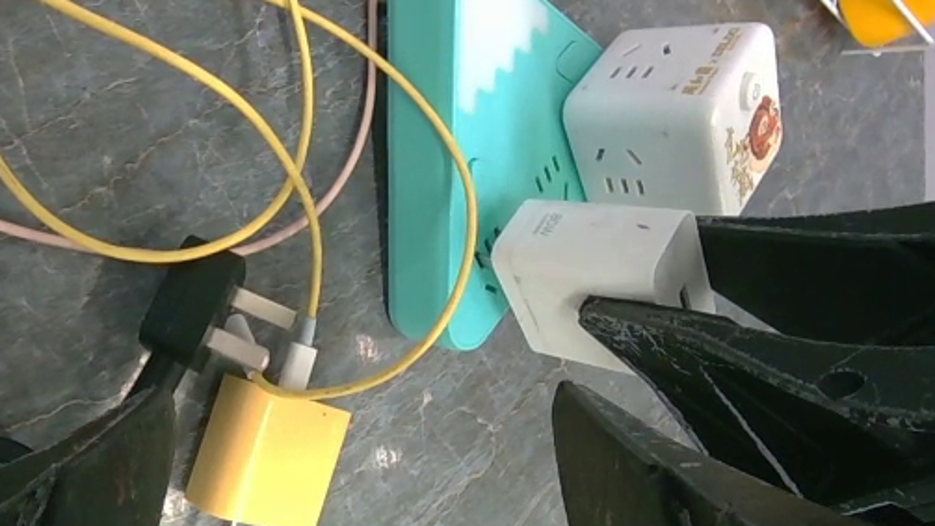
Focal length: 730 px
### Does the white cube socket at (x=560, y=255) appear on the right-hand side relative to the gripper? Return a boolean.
true

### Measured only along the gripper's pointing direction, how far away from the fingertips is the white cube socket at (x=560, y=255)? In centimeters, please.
Estimated 7.3 cm.

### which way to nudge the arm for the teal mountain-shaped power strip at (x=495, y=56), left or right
Should be right.

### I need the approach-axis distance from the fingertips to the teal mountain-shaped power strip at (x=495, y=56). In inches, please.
Estimated 5.5 in.

